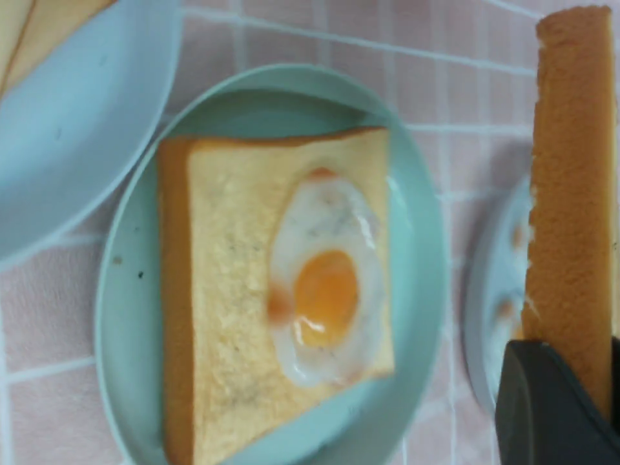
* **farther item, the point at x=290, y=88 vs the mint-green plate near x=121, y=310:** the point at x=290, y=88
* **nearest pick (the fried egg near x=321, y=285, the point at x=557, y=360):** the point at x=557, y=360
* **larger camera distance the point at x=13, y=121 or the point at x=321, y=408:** the point at x=321, y=408
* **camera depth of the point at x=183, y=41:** 22.1 centimetres
